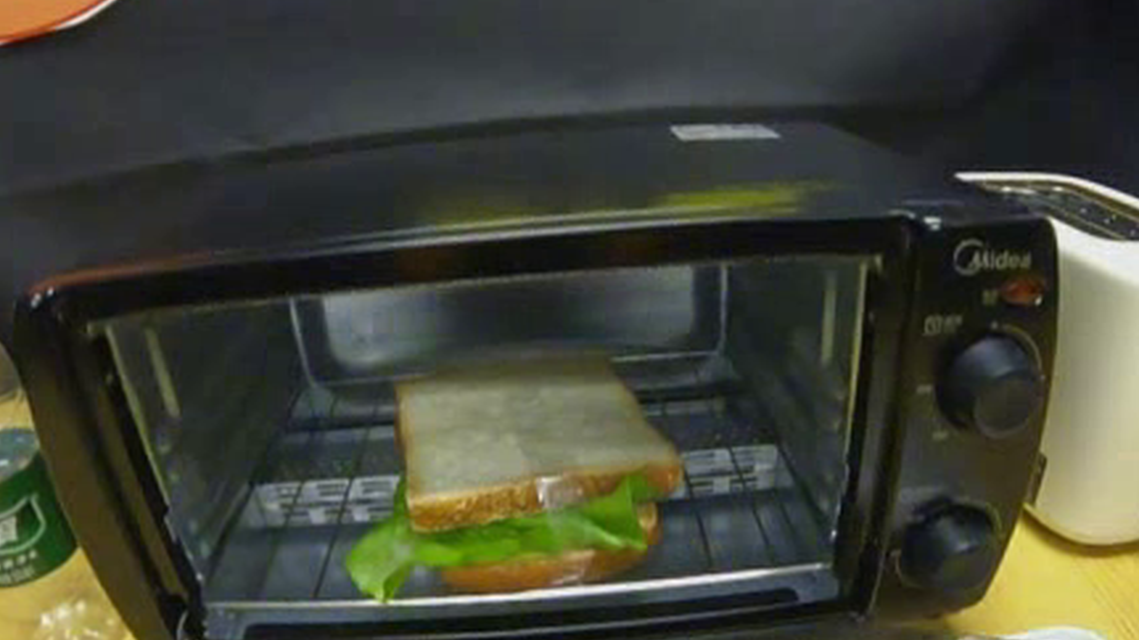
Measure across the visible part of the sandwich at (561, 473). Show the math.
Real size ≈ 9.6 cm
Opposite edges: (399, 486), (681, 464)
Apparent size = sqrt((681 - 399)^2 + (486 - 464)^2) = 283 px
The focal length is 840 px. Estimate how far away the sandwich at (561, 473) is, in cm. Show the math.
Depth = focal length * real size / apparent size = 840 * 9.6 / 283 = 28.5 cm
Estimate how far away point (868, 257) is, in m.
0.224
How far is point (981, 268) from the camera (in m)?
0.218
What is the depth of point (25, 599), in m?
0.301
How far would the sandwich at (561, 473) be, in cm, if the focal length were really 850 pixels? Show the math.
Depth = focal length * real size / apparent size = 850 * 9.6 / 283 = 28.8 cm
